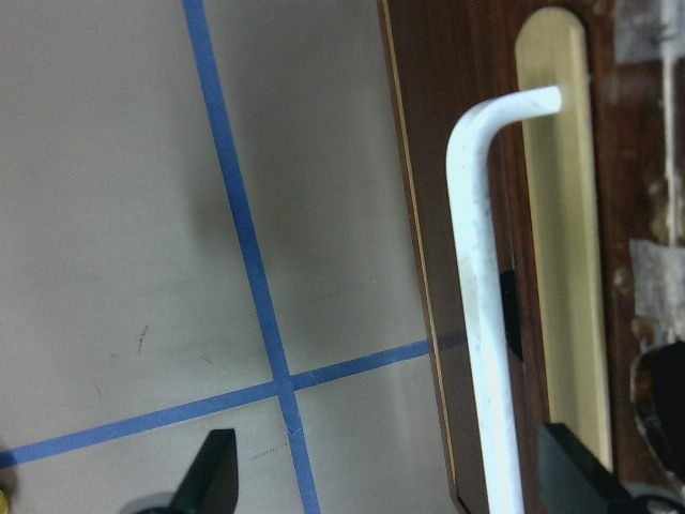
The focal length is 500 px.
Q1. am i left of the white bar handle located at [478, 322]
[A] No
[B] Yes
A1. B

